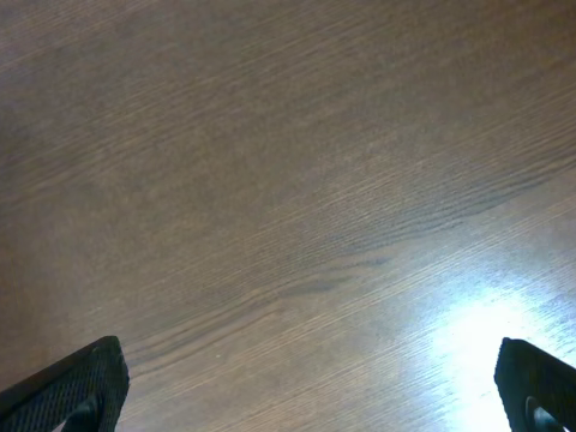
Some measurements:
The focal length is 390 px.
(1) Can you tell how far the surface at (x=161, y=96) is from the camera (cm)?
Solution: 32.7 cm
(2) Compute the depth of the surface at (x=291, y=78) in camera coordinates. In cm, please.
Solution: 32.7 cm
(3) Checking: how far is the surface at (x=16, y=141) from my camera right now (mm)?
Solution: 329 mm
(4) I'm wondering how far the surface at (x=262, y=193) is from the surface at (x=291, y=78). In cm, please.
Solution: 10.0 cm
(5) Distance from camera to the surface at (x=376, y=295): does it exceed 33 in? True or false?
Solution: False
